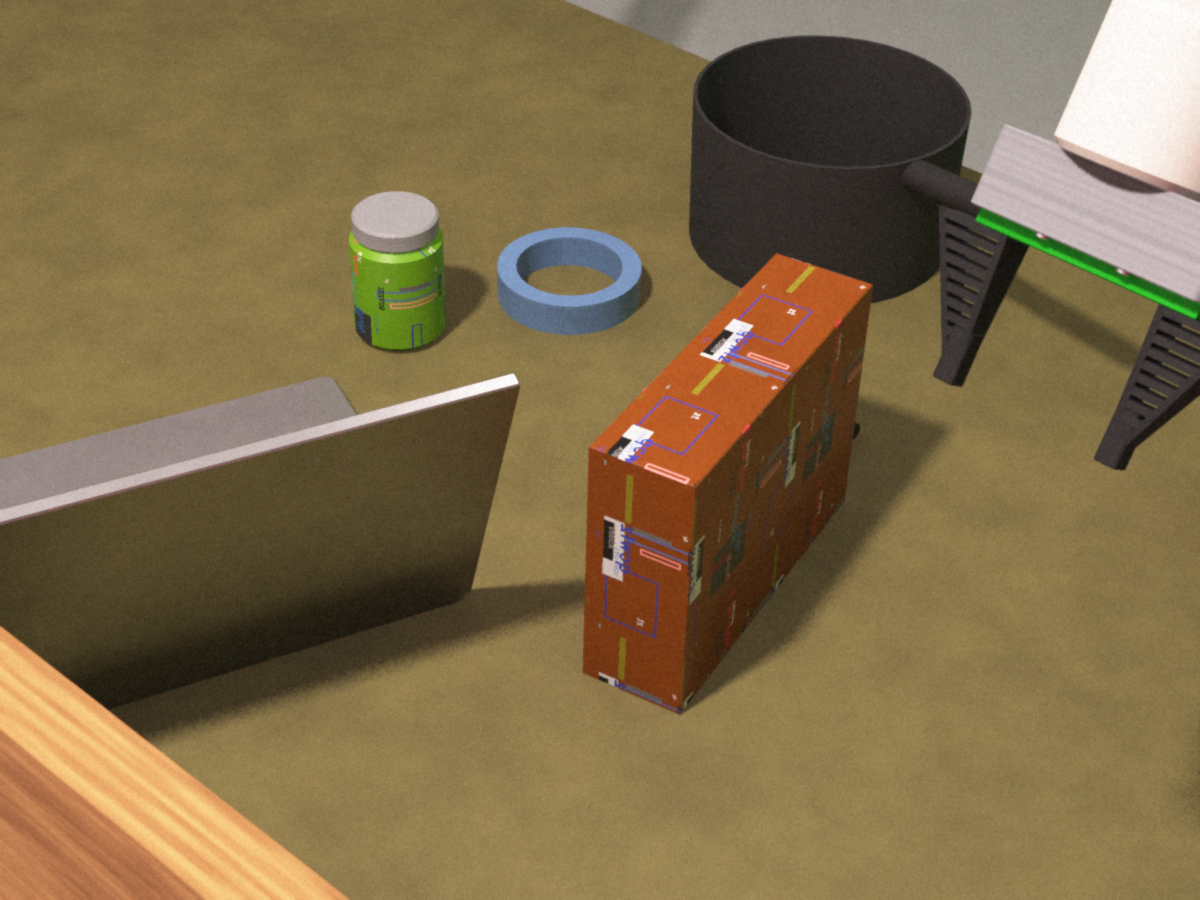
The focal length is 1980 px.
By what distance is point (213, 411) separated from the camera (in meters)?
1.28

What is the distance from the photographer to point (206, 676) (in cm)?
110.6

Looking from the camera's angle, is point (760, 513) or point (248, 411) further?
point (248, 411)

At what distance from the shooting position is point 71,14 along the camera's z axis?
175.3 centimetres

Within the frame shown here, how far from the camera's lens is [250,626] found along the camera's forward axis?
1.08 m

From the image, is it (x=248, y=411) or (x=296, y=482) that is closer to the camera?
(x=296, y=482)

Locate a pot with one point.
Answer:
(826, 126)

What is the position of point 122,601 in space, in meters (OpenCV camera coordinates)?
(-0.241, 0.077, 0.999)

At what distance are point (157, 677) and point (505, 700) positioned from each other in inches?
7.53

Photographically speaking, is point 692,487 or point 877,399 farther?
point 877,399

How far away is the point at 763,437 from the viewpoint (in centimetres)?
106.3

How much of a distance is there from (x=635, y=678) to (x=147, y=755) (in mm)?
670

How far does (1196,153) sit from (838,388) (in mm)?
507

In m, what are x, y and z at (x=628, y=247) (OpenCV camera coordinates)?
(0.021, -0.146, 1.430)

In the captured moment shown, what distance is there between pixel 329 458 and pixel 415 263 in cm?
36.9

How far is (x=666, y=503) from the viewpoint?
1013 millimetres

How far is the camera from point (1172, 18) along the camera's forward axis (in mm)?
648

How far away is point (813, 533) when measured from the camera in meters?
1.21
